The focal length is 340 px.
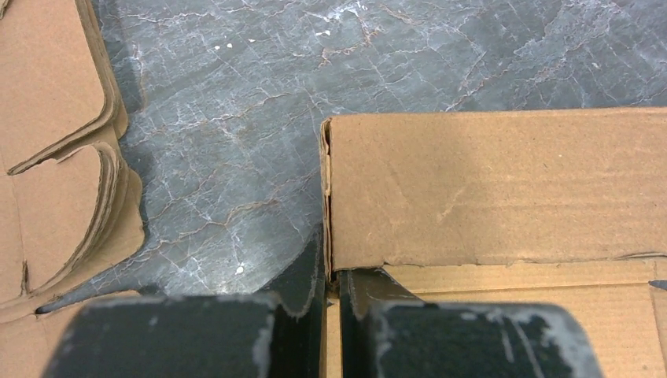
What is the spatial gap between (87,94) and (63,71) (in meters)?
0.018

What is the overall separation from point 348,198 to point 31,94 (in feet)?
0.567

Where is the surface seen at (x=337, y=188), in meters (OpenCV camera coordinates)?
(0.000, 0.000, 0.100)

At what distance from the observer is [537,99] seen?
0.728 ft

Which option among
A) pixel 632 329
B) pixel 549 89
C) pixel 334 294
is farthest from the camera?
pixel 549 89

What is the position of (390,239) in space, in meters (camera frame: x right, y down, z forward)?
(0.014, 0.014, 0.095)

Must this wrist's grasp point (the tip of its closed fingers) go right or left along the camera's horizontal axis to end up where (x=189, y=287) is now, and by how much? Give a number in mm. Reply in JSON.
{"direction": "left", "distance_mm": 75}

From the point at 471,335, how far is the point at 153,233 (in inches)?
7.22

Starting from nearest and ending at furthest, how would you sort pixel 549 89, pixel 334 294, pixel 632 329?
pixel 334 294
pixel 632 329
pixel 549 89

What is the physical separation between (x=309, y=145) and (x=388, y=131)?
0.098 m

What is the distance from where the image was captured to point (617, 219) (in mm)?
98

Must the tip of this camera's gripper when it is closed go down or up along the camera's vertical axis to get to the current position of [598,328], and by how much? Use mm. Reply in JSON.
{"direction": "down", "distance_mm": 59}

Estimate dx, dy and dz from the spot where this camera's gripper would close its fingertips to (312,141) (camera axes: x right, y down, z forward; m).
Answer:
(-0.013, -0.047, 0.049)

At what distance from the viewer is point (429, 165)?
102 millimetres

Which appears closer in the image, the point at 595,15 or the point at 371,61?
the point at 371,61

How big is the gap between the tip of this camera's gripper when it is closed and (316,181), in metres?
0.051

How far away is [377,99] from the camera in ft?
0.684

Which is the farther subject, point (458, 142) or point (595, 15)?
point (595, 15)

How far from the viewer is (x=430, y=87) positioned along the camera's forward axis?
0.703 feet

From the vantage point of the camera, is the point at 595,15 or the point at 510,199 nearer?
the point at 510,199

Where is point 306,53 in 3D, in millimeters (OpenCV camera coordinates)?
(-20, -84, 209)

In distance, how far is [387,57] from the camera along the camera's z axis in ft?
0.705

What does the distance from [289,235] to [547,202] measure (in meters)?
0.126

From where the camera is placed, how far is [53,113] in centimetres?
16.2

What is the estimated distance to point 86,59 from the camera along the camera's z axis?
0.527 ft

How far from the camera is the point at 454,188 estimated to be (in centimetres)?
10.0

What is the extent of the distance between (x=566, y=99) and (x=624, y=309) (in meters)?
0.133
